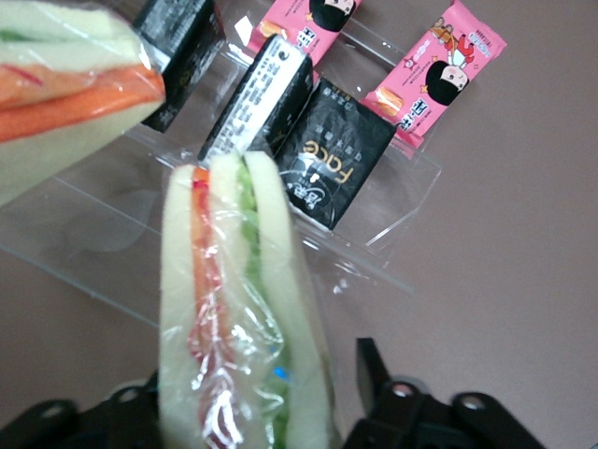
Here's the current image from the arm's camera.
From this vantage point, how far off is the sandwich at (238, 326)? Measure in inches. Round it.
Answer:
4 in
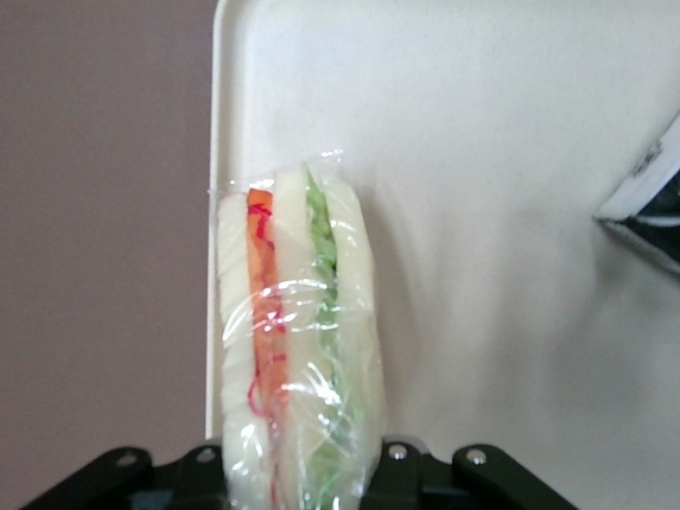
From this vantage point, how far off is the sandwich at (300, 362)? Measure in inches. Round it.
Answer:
5 in
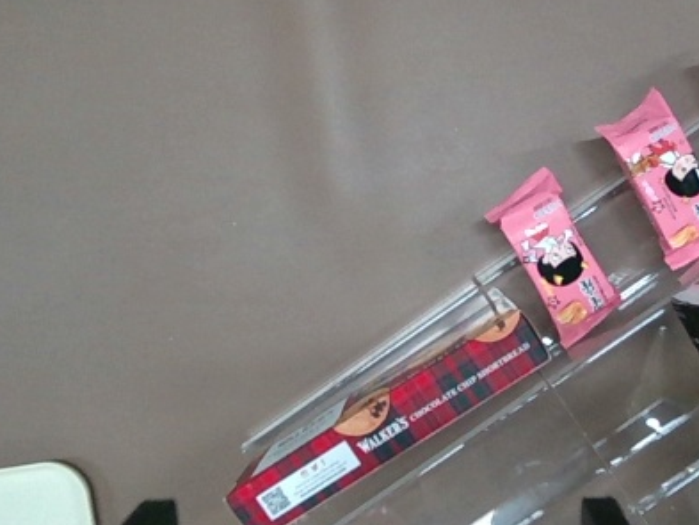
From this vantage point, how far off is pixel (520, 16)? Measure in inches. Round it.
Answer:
22 in
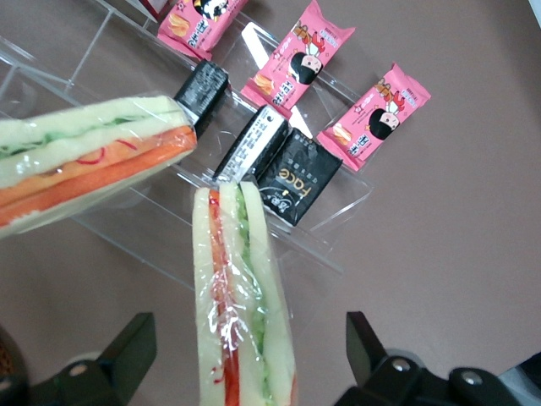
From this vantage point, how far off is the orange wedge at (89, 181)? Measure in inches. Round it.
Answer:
7 in
